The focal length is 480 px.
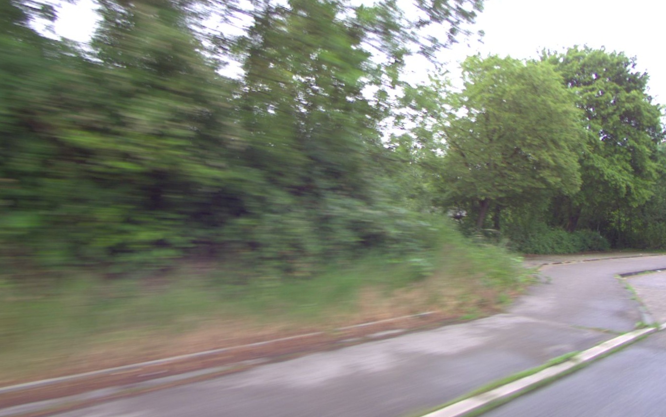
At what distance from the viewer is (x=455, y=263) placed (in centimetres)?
879

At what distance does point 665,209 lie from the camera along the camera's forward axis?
1684 inches

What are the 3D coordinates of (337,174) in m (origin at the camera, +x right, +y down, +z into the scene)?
(0.08, -0.67, 9.94)

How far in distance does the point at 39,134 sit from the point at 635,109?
133 feet

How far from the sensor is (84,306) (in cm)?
501

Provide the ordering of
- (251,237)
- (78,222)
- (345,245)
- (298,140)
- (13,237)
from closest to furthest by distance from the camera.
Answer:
(13,237)
(78,222)
(251,237)
(345,245)
(298,140)

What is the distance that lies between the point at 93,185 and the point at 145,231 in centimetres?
100

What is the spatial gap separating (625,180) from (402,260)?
101 ft

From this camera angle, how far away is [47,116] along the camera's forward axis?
5.45 metres

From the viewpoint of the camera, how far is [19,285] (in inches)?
187

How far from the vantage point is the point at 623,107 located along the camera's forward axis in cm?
3495

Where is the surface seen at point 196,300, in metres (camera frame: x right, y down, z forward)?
(-1.70, 1.10, 5.88)

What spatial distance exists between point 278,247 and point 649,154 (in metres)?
36.4

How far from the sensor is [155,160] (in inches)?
222

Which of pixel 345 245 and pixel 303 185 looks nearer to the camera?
pixel 345 245

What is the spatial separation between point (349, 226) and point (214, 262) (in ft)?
8.83

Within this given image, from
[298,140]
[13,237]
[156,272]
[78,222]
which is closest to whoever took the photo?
[13,237]

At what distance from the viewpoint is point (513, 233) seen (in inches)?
1252

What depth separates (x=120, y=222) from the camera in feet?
18.9

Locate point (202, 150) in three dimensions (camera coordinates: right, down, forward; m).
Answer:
(-1.70, -0.72, 6.21)

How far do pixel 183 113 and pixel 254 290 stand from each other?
7.75 feet

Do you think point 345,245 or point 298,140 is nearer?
point 345,245
